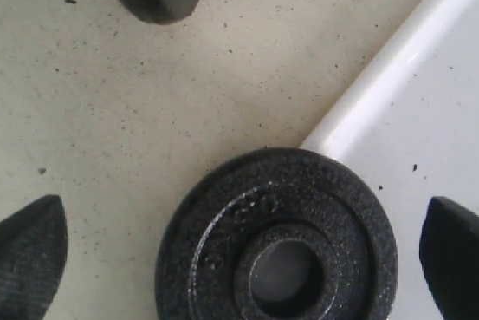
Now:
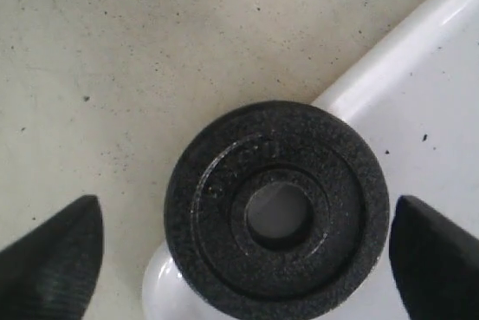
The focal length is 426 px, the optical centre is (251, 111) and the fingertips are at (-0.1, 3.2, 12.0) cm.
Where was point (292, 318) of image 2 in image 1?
out of view
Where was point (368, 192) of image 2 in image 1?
[375, 235]
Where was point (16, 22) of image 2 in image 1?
out of view
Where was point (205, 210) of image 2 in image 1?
[203, 285]
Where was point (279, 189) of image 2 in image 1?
[279, 246]
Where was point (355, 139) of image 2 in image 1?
[355, 180]
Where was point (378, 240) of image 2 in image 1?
[391, 285]
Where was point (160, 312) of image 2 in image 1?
out of view
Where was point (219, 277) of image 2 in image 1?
out of view
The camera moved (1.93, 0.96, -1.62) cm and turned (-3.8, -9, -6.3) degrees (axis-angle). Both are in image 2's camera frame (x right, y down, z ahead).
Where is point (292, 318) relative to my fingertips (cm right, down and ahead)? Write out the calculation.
Same point in image 1: out of view, so can't triangulate
Depth ≈ 17.1 cm
Right of the camera = (x - centre x) × depth / focal length = (292 - 251) × 17.1 / 426 = 1.6 cm
Down from the camera = (y - centre y) × depth / focal length = (318 - 111) × 17.1 / 426 = 8.3 cm
Offset = (right, down, depth) - fingertips = (1.6, 8.3, 17.1) - (-0.1, 3.2, 12.0) = (1.7, 5.1, 5.1) cm
Would the fingertips close on that exact spot? no
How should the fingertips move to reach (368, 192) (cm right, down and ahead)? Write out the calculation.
Same point in image 1: (375, 235)
Lens distortion: small
Without the rotation = (375, 235) rotated by (3.8, 9, 6.3) degrees = (435, 228)
Parallax in x = 435 - 368 = 67 px
Pixels from centre = 435 - 251 = 184 px
Depth = (focal length × move right - pixels from centre × move ahead) / parallax = (426 × 1.93 - 184 × (-1.62)) / 67 = (822.18 - (-298.08)) / 67 = 1120.26 / 67 = 16.7 cm
Right of the camera = (x - centre x) × depth / focal length = (368 - 251) × 16.7 / 426 = 4.6 cm
Down from the camera = (y - centre y) × depth / focal length = (192 - 111) × 16.7 / 426 = 3.2 cm
Offset = (right, down, depth) - fingertips = (4.6, 3.2, 16.7) - (-0.1, 3.2, 12.0) = (4.7, 0.0, 4.7) cm
Would the fingertips close on that exact spot? no
